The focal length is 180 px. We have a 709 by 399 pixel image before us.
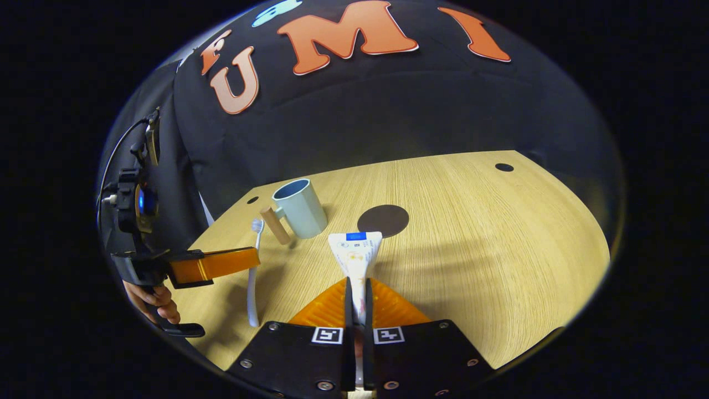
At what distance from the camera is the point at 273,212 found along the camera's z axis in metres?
0.250

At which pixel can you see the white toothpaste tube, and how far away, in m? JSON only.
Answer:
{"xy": [355, 252], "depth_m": 0.143}

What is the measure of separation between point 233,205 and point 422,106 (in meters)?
0.721

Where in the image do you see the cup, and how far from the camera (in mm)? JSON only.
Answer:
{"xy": [299, 208], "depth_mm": 270}

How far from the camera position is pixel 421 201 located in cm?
31.0

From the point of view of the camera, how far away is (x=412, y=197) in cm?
32.8

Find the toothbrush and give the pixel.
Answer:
(252,296)

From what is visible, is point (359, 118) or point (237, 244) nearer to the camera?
point (237, 244)

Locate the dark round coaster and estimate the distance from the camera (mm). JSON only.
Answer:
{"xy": [383, 220], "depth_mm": 295}

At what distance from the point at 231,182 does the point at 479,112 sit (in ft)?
2.817

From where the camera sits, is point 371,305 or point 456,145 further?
point 456,145

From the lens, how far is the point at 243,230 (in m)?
0.390

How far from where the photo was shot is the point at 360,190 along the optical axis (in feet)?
1.313

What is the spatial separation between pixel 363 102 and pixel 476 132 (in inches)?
12.58

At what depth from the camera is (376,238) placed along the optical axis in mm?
154

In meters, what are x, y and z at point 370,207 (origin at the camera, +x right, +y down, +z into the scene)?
(0.028, 0.007, 0.337)

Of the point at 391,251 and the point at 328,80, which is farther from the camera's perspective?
the point at 328,80

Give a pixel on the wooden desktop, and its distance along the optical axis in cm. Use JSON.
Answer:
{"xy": [471, 244], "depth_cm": 20.2}

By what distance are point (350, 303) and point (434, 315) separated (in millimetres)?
115

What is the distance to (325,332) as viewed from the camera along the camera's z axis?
6.4 cm

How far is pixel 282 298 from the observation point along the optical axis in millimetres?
202

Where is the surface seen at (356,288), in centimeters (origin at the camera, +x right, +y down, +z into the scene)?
(0.1, 6.9, 11.4)
